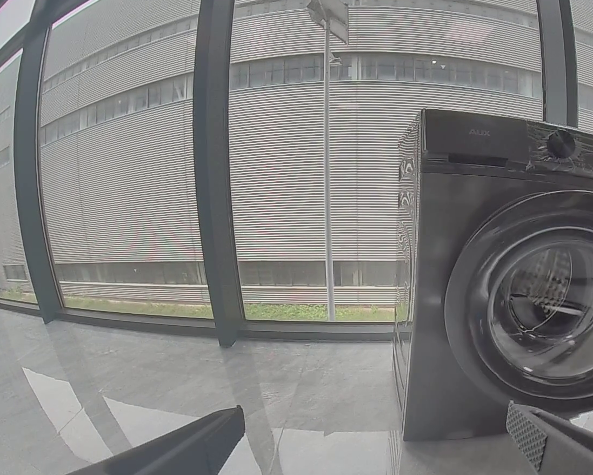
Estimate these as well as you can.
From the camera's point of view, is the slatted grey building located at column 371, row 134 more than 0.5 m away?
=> Yes.
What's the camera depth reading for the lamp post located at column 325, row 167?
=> 1.159 m.
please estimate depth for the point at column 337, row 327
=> 1.239 m.
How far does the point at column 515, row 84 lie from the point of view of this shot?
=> 0.901 m.
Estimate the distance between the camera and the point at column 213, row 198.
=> 1.174 m.
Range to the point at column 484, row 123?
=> 0.430 m.
